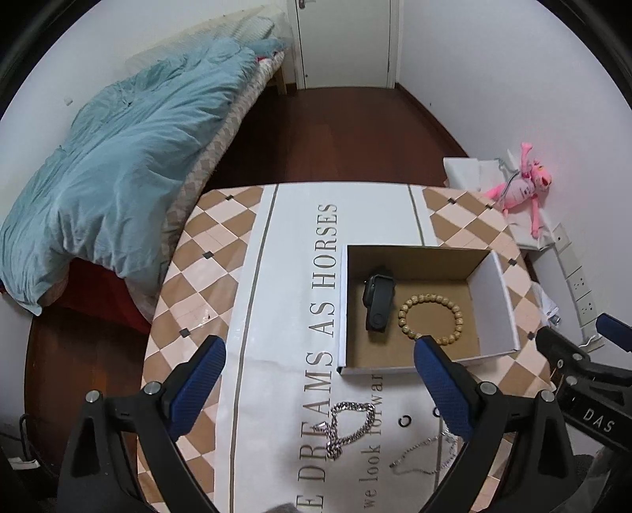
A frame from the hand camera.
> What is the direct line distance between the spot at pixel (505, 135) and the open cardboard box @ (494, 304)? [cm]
approx. 98.5 cm
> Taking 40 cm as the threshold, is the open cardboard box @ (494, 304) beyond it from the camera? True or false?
false
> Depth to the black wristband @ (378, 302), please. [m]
approx. 0.228 m
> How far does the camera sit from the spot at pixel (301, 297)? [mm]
approx. 291 mm
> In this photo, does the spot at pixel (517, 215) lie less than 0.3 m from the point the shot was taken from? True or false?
false
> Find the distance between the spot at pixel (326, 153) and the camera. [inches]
approx. 47.1 in
